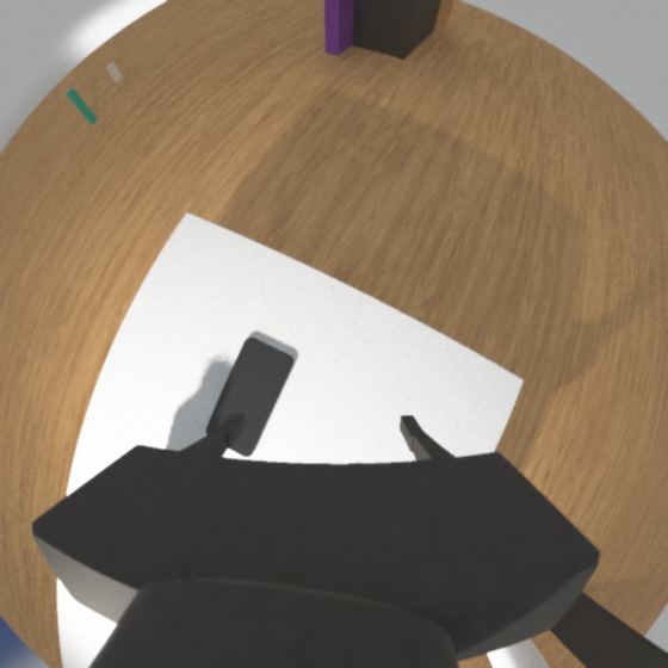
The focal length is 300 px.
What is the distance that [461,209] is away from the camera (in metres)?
1.138

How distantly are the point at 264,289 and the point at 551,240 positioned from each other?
55.67 inches

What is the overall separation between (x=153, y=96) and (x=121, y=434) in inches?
87.29

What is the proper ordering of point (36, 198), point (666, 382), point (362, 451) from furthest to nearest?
point (36, 198) → point (666, 382) → point (362, 451)

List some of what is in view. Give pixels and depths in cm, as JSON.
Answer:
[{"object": "phone", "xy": [252, 391], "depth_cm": 37.0}]

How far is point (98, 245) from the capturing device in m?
1.123

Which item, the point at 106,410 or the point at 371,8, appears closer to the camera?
the point at 106,410

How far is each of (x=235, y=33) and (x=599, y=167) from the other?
2.924m

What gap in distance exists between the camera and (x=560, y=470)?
95.9cm

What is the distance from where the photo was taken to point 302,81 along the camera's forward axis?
4.202 feet

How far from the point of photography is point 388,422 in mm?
372

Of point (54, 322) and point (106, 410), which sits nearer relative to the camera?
point (106, 410)

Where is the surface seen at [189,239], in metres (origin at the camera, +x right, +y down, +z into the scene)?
(-0.227, -0.149, 0.413)

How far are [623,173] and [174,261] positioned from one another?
280.3cm

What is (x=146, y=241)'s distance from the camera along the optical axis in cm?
111.8

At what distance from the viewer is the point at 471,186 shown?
1160mm

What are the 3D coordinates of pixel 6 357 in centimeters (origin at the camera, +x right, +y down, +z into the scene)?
(-202.7, 14.4, 103.0)

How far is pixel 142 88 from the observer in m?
1.336
